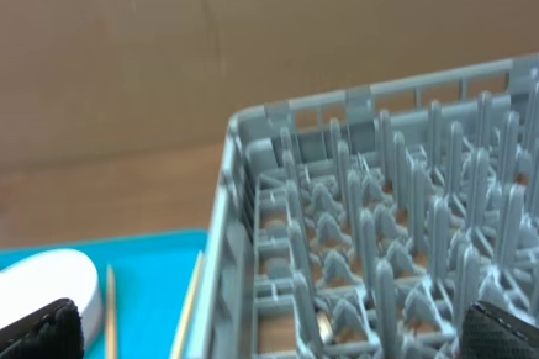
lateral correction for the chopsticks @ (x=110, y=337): Left: 14 cm.
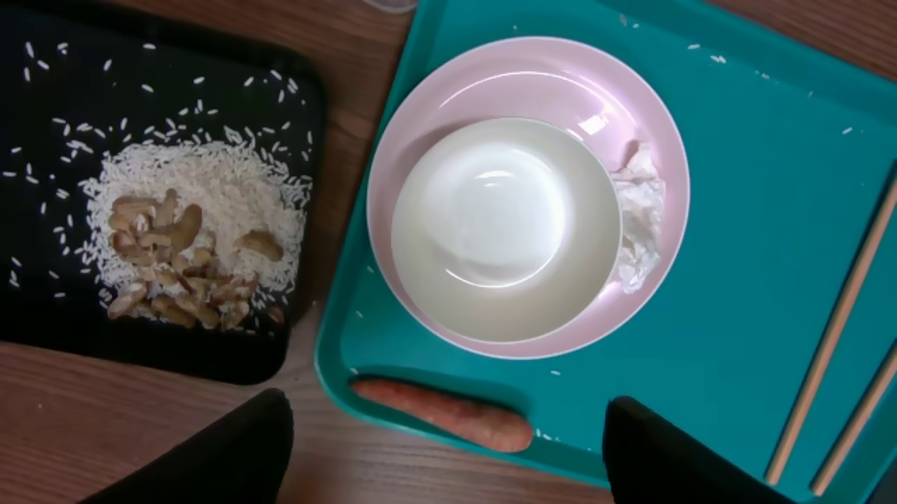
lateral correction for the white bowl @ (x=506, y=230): Right: 4 cm.
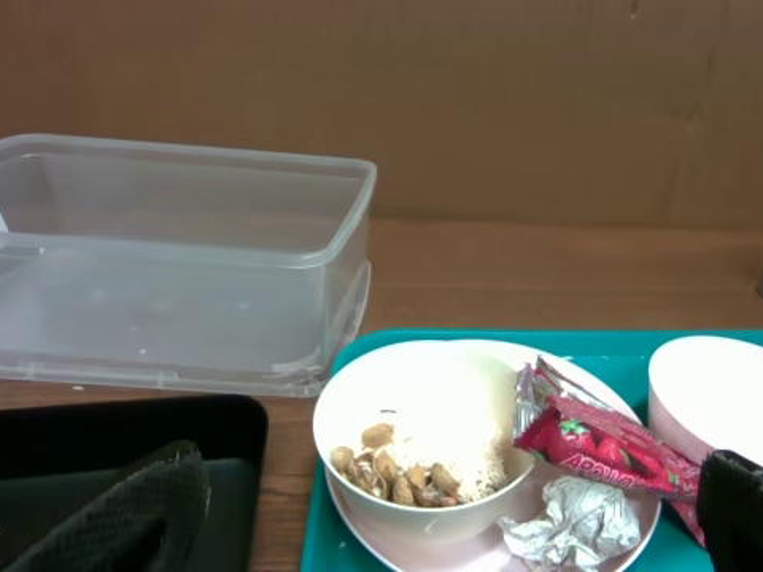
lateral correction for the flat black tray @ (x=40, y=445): Left: 21 cm.
